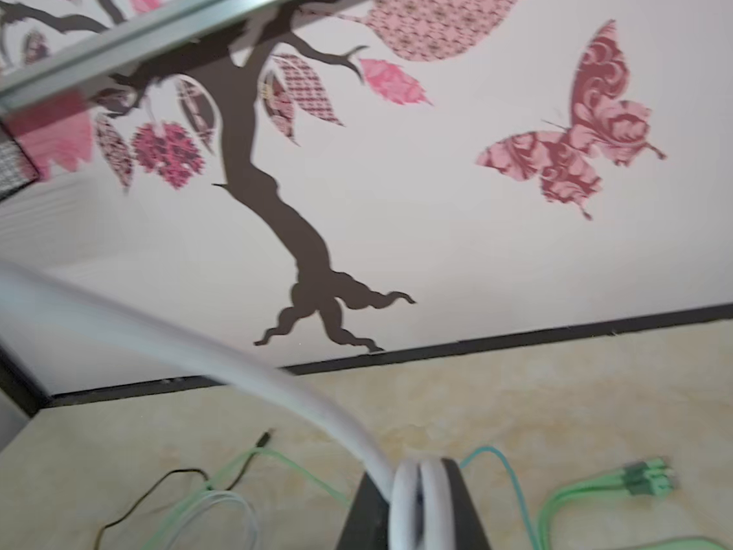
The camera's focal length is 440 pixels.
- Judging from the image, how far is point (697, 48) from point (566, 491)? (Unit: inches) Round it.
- About 15 inches apart.
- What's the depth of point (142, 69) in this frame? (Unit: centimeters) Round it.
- It's roughly 48 centimeters from the lens.
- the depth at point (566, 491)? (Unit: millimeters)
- It's roughly 365 millimeters from the lens.
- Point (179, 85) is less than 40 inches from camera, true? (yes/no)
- yes
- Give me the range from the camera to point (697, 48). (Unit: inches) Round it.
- 14 inches, roughly.
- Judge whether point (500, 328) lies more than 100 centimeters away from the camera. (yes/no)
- no
